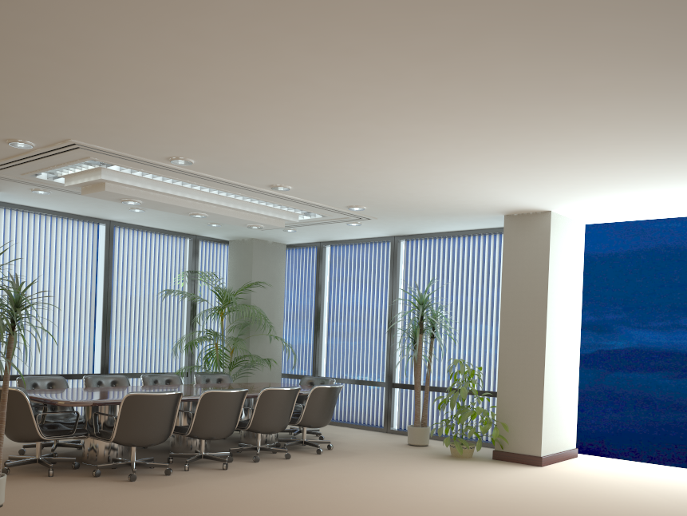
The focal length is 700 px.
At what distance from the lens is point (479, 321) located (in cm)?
1003

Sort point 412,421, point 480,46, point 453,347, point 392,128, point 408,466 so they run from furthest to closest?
1. point 412,421
2. point 453,347
3. point 408,466
4. point 392,128
5. point 480,46

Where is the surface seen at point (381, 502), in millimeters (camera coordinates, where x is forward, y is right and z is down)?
(6002, 341, 2145)

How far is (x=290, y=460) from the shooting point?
25.9 feet

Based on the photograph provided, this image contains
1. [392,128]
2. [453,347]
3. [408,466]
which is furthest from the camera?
[453,347]

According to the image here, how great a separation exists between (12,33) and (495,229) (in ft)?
23.6

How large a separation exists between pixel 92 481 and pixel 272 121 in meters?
3.70

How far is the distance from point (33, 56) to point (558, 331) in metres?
6.61

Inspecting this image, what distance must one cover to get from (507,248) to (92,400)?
5208mm

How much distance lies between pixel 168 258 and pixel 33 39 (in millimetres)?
7424

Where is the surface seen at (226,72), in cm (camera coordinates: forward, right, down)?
(448, -72, -113)

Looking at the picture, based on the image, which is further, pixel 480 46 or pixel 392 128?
pixel 392 128

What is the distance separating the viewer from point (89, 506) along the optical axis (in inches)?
214

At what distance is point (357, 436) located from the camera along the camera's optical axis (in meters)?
10.1

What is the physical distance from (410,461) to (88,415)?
12.2ft

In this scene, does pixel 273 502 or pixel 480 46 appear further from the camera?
pixel 273 502

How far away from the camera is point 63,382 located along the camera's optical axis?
814cm

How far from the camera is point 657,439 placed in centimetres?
3155

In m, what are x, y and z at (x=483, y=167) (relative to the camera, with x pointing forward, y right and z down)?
(6.62, 1.27, -0.81)

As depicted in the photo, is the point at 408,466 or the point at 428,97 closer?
the point at 428,97

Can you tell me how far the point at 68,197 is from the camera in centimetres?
874

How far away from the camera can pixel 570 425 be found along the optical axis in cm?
896

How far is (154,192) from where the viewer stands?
775 centimetres
